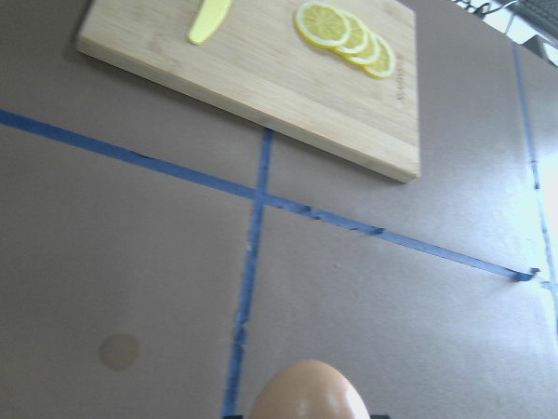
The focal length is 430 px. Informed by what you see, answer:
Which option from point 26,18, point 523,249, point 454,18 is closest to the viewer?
point 26,18

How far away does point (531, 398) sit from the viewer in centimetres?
43.3

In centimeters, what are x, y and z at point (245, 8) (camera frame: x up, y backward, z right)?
(18.5, -39.9, -3.1)

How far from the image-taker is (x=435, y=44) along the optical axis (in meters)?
0.575

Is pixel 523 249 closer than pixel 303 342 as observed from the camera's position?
No

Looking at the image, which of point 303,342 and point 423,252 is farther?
point 423,252

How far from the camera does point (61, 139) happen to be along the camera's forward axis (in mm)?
294

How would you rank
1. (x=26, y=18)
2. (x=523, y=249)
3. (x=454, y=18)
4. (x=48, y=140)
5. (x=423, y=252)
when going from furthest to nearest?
(x=454, y=18)
(x=523, y=249)
(x=423, y=252)
(x=26, y=18)
(x=48, y=140)

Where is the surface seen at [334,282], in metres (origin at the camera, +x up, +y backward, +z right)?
(-0.061, -0.364, 0.046)

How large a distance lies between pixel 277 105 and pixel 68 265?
0.211 metres

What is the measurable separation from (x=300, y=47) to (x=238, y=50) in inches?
2.81

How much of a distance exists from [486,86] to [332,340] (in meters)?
0.451

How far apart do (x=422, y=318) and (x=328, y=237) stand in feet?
0.387

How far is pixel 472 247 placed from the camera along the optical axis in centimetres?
46.8

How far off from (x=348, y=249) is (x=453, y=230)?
0.483 feet

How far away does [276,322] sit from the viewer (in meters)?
0.326

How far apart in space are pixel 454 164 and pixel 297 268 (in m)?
0.262

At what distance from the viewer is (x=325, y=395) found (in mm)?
154

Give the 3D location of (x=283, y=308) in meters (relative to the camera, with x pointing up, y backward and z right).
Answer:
(-0.076, -0.333, 0.003)

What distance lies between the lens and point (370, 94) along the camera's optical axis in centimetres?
44.6

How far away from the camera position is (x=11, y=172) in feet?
0.892

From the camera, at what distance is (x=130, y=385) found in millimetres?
264

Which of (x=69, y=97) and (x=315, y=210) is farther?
(x=315, y=210)
